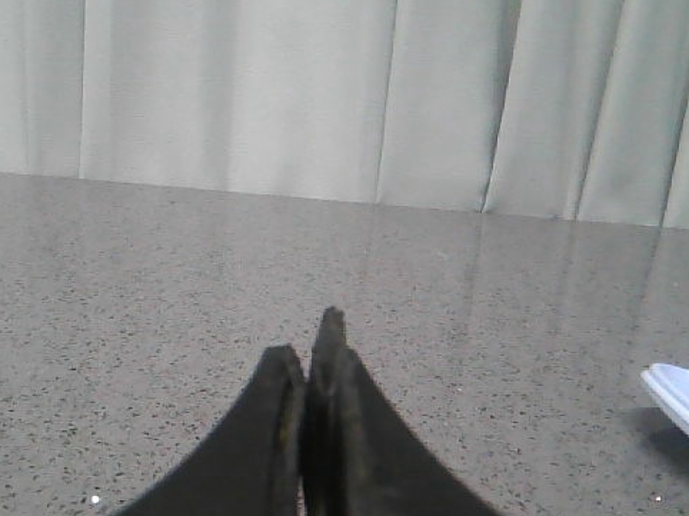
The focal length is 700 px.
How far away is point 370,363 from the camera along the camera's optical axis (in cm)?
38.9

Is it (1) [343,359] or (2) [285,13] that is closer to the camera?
(1) [343,359]

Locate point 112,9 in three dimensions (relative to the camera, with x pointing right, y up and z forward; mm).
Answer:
(-229, 245, 680)

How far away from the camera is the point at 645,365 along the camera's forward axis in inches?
16.72

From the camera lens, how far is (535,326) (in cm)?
46.5

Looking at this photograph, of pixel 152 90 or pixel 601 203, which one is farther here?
pixel 601 203

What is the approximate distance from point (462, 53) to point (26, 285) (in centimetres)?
46.8

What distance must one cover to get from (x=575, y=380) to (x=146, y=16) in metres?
0.531

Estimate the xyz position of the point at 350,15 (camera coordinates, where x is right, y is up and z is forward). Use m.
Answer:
(0.006, 0.240, 0.688)

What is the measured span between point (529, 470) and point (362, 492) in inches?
9.96

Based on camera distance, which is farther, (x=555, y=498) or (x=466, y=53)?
(x=466, y=53)

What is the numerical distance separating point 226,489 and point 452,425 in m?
0.276

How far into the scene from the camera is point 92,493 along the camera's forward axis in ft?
0.865

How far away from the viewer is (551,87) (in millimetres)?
715

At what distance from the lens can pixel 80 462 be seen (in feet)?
0.920

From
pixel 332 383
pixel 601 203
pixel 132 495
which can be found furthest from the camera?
pixel 601 203

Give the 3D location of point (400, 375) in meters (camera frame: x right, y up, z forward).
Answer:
(0.030, -0.063, 0.380)

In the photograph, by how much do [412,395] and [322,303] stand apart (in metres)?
0.124

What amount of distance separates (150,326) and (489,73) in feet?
1.510

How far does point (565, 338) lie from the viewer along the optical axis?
1.481 feet

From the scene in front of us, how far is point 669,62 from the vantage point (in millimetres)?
728

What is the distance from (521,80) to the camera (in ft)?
2.323

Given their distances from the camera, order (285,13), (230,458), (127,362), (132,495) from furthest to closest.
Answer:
(285,13), (127,362), (132,495), (230,458)
